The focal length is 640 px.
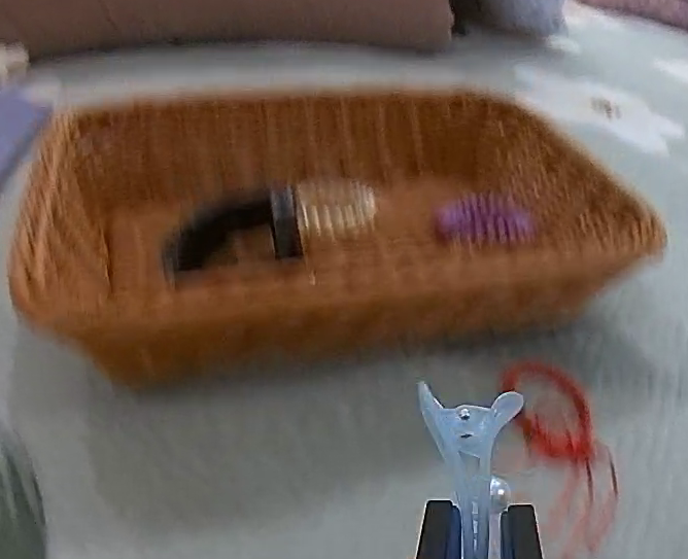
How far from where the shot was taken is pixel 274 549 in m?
0.204

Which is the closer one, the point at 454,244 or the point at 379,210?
the point at 454,244

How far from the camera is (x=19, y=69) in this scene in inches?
20.12

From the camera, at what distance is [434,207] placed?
1.211 feet

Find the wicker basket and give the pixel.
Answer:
(314,321)

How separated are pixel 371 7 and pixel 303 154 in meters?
0.336

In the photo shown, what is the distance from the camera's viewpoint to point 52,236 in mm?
241

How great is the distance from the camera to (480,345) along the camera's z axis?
0.293 metres

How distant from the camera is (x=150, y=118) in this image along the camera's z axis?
0.339 meters

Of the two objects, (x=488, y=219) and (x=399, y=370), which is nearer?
(x=399, y=370)

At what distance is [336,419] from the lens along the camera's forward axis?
0.252 m

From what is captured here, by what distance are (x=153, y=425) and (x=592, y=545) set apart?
0.580 ft

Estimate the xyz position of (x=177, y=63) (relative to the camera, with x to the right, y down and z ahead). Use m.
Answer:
(-0.166, -0.207, 0.575)

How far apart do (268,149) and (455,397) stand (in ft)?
0.608

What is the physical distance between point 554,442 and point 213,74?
45.2cm

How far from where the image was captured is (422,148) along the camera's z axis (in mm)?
395

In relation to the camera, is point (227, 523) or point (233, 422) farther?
point (233, 422)

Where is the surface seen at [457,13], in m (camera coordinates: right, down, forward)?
(0.146, -0.386, 0.854)
